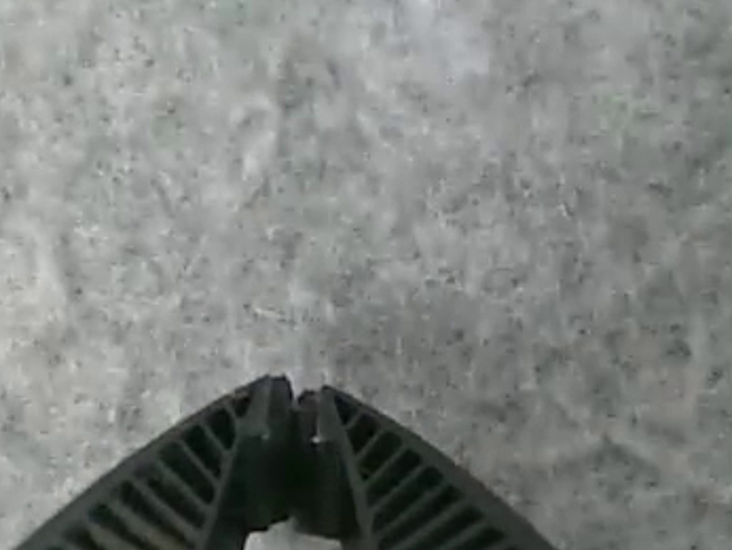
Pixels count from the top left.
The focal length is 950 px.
range to point column 286, row 1: 6 in
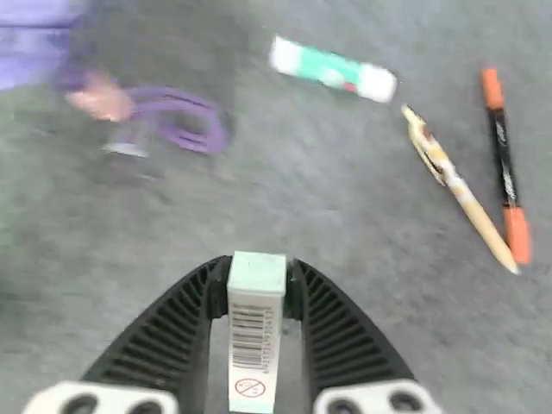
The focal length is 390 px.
range to point column 350, row 208: 11 in
